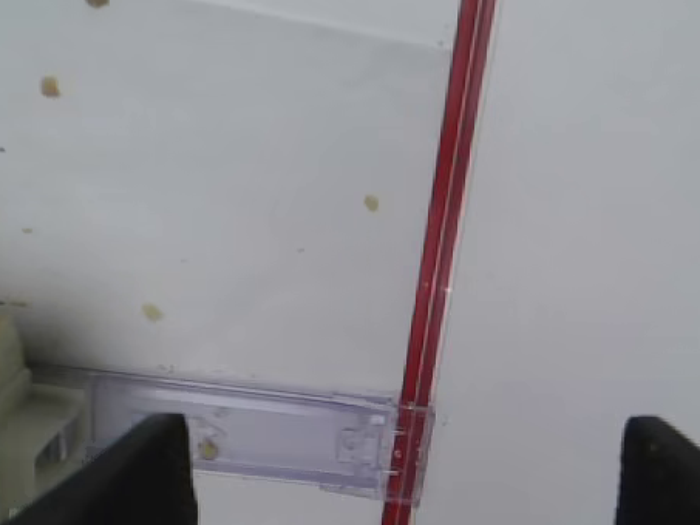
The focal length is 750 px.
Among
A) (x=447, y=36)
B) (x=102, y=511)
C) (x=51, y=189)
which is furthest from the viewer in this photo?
(x=51, y=189)

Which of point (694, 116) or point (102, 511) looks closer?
point (102, 511)

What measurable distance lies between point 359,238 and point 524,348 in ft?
0.227

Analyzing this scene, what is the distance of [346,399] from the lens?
0.267m

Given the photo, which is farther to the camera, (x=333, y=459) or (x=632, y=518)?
(x=333, y=459)

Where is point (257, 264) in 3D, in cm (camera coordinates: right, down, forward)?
(-3.1, 0.1, 25.4)

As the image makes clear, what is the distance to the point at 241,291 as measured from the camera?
257 millimetres

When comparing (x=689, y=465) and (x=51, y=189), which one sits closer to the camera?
(x=689, y=465)

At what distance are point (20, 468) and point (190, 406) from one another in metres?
0.058

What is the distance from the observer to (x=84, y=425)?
0.264 metres

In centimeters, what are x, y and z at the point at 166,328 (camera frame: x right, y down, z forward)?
(-6.2, 2.2, 26.2)

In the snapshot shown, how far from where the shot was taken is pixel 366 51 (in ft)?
0.757

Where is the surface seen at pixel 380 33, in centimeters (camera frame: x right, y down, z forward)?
(0.9, -6.9, 22.9)

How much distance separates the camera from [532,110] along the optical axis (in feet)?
0.764

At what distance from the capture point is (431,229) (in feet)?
0.809

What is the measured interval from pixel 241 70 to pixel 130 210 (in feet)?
0.192

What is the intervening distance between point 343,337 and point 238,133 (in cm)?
7.6

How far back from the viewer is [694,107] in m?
0.229

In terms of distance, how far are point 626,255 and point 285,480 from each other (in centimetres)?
14.6

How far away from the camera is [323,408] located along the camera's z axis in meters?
0.268

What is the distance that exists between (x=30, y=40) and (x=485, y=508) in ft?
0.718

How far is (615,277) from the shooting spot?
0.247 m

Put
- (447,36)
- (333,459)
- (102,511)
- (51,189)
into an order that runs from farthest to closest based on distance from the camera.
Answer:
(333,459), (51,189), (447,36), (102,511)
